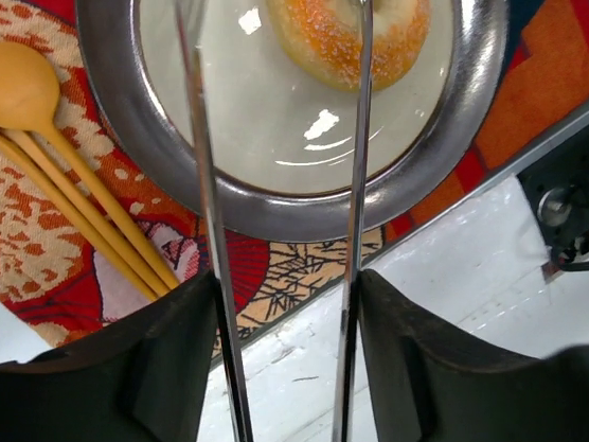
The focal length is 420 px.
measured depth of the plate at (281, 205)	24 cm.
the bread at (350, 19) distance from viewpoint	20 cm.
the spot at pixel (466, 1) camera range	22 cm.
